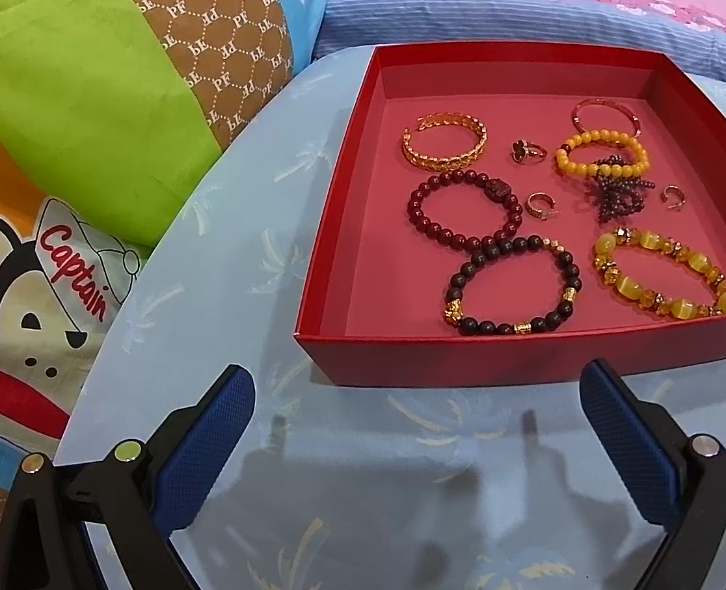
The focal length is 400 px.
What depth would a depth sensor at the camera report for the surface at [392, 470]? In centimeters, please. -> ~15.3 cm
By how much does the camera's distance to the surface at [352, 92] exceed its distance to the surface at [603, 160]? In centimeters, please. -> ~11.3 cm
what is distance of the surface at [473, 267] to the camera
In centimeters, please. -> ~18.9 cm
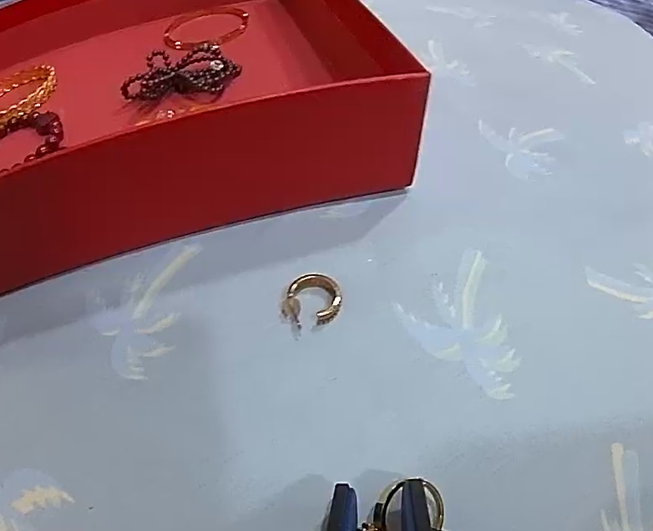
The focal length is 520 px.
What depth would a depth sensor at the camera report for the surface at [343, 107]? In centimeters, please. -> ~16.0 cm
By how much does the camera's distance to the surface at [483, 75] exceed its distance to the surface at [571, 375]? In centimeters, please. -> ~12.1 cm
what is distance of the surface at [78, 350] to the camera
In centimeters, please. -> ~15.4 cm
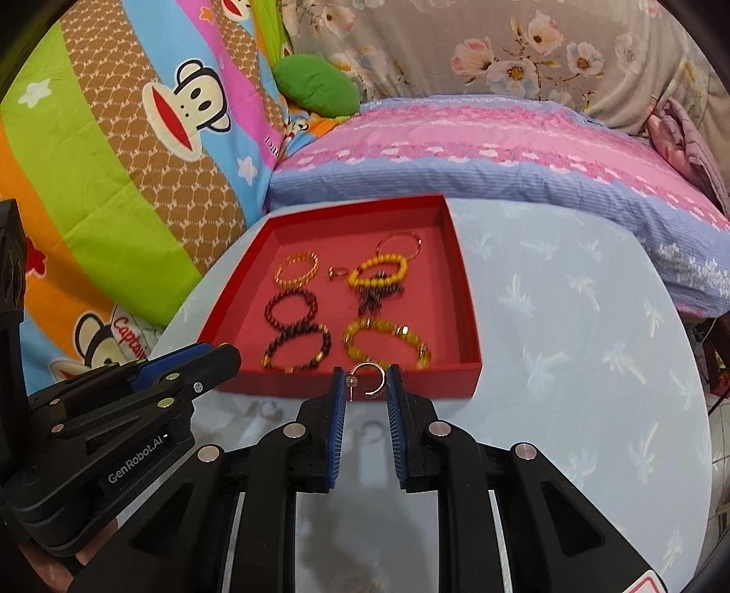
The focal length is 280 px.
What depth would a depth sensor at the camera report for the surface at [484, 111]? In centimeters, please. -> ~71.6 cm
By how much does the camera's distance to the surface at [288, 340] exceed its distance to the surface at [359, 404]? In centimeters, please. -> ~5.6 cm
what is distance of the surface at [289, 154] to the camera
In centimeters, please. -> ~61.4 cm
